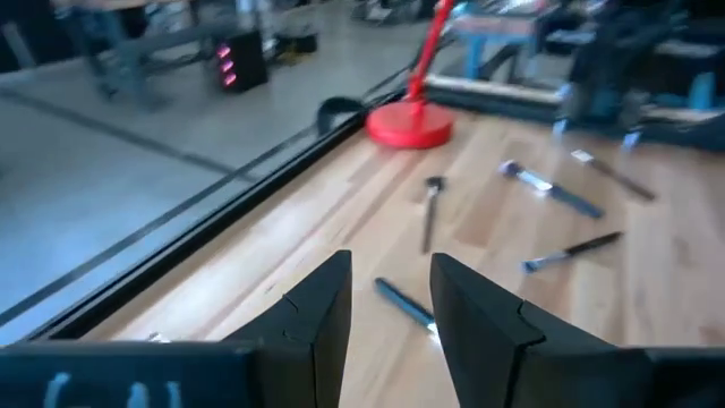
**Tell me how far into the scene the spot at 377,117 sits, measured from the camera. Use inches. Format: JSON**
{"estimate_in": 24.8}

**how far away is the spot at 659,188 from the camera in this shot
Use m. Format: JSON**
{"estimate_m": 0.476}

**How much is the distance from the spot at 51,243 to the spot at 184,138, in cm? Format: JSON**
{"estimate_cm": 118.4}

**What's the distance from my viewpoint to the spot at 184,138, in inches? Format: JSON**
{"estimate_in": 107.9}

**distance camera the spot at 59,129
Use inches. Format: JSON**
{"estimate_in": 115.6}

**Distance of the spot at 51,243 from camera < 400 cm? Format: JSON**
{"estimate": true}

